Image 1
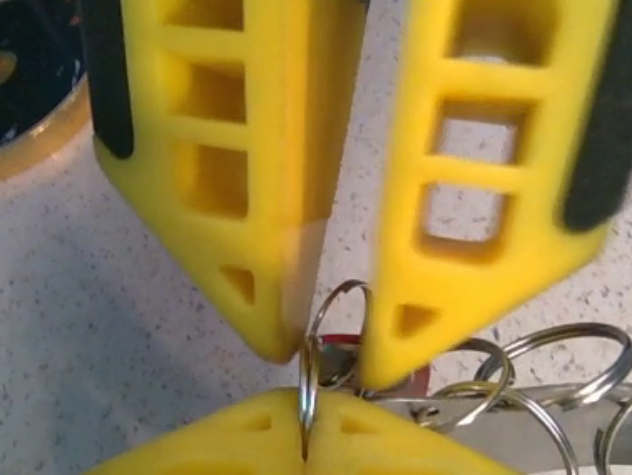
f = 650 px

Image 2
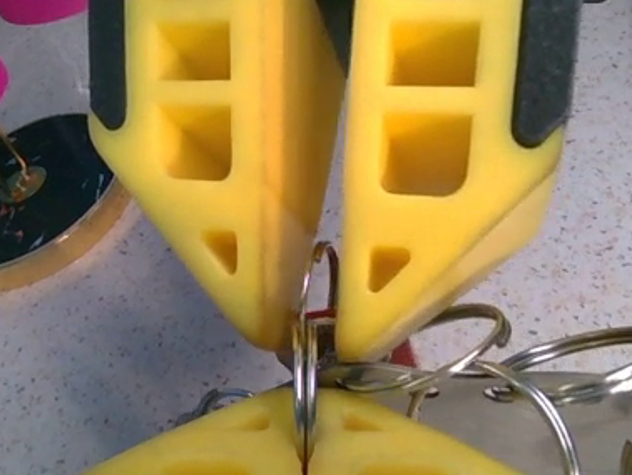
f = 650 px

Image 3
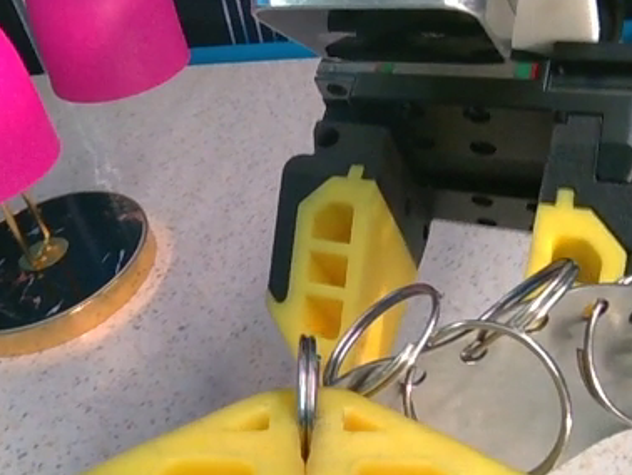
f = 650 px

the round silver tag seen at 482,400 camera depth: 12 cm
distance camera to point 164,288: 44 cm
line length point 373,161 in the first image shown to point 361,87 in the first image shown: 5 cm
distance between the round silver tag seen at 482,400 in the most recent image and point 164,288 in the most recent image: 35 cm
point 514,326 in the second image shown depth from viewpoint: 31 cm
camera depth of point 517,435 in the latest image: 12 cm
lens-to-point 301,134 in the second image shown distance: 10 cm
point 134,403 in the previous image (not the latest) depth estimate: 33 cm
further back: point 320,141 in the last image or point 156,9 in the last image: point 156,9 in the last image
